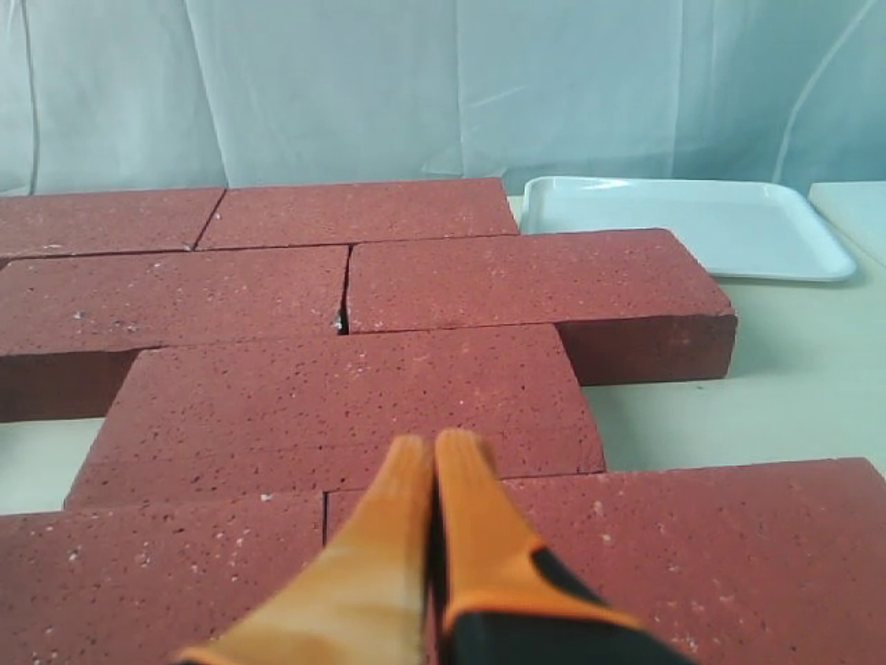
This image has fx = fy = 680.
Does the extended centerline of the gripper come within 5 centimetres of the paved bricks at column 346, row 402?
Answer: no
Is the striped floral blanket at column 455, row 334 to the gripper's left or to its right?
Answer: I can't see the striped floral blanket here.
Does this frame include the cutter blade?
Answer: no
